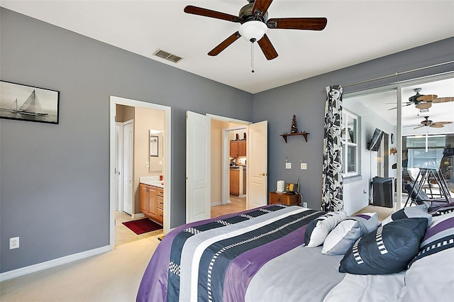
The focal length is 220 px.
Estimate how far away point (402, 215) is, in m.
1.59
